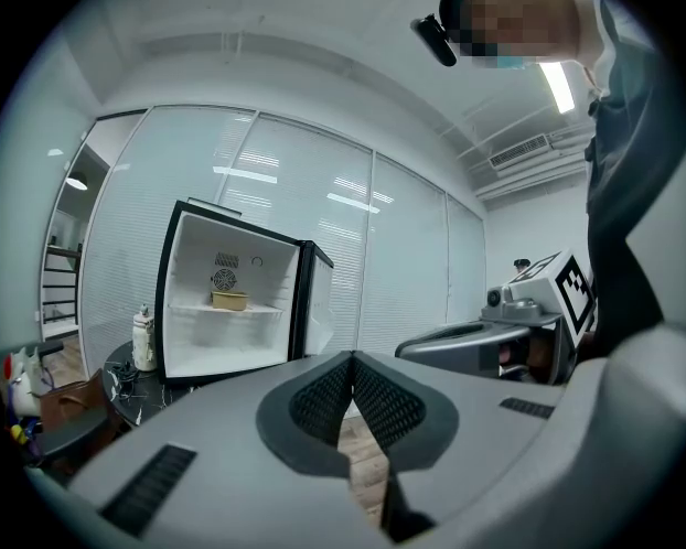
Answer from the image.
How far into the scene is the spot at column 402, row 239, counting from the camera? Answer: 145.3 cm
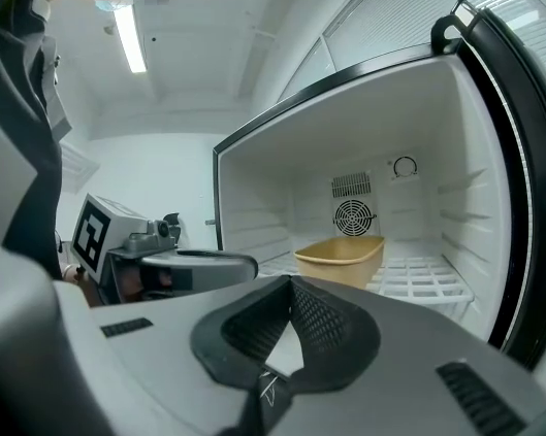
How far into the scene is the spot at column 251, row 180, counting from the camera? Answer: 34.2 cm
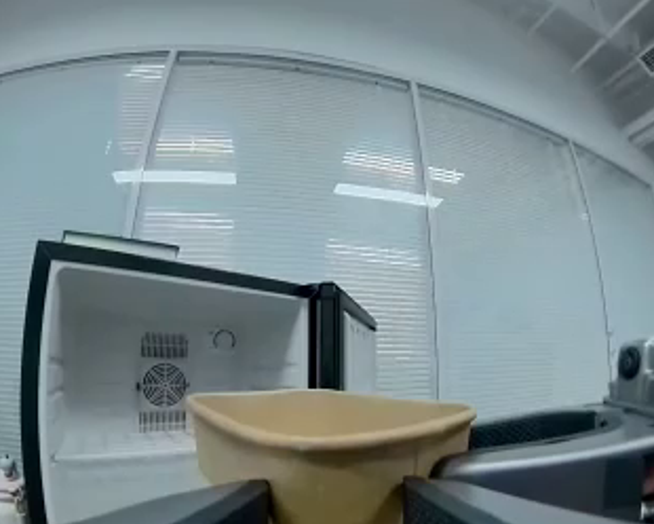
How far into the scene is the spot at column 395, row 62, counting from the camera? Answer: 155.2 cm
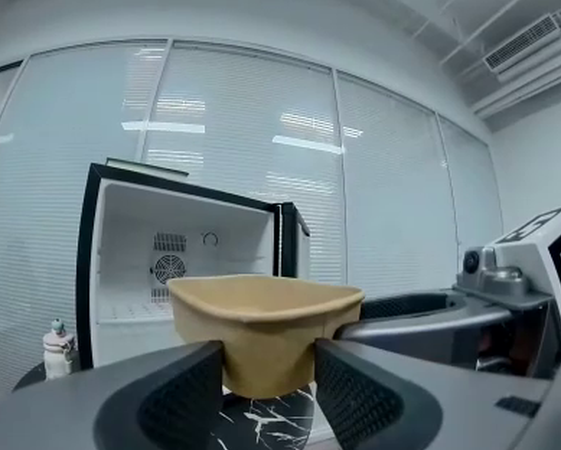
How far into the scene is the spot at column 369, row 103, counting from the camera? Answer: 144.8 cm
